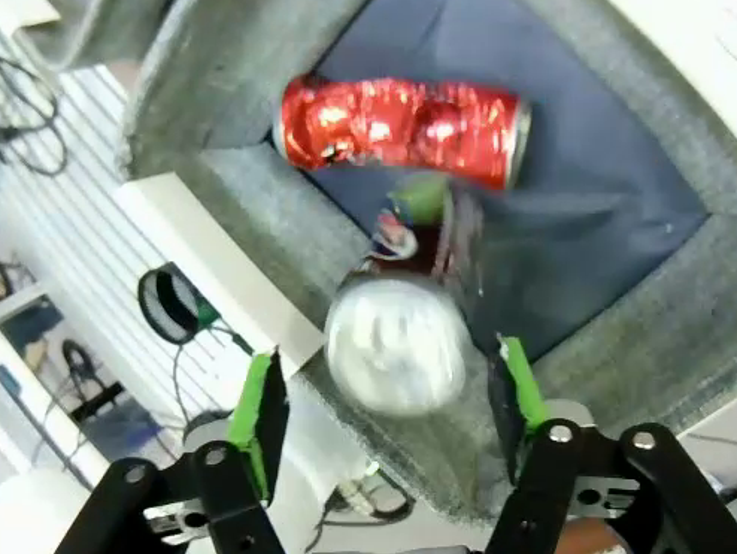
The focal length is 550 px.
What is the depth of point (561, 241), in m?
0.29
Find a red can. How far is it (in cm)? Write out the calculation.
Location: (402, 129)
Edge pixels: (399, 164), (407, 81)
Span in the image = √((407 − 399)² + (164 − 81)²) = 83 px
Actual span ≈ 4.1 cm
Depth = focal length × actual span ÷ span in the image = 550 × 4.1 ÷ 83 = 27.2 cm
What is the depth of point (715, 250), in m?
0.24
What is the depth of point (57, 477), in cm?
24.3
